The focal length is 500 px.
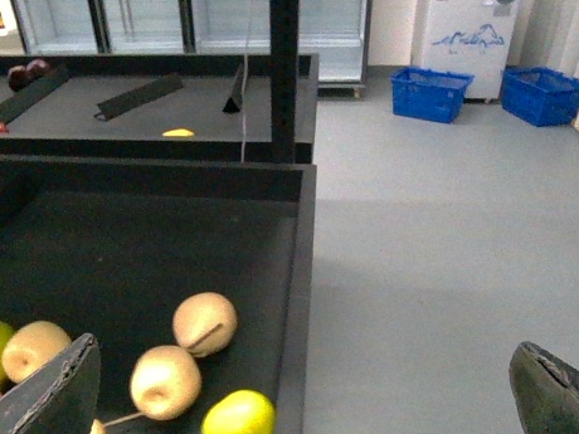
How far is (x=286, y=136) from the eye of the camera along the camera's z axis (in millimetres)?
902

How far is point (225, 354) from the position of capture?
62.7 centimetres

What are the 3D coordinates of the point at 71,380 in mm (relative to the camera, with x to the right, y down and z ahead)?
(-37, 28, 81)

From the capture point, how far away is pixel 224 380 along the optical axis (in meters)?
0.583

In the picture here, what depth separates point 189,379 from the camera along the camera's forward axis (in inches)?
20.84

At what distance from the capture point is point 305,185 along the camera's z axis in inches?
33.70

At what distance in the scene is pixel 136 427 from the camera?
0.525 m

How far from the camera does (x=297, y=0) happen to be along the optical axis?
799 mm

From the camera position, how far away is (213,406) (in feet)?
1.792

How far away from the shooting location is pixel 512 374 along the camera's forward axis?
0.101 meters
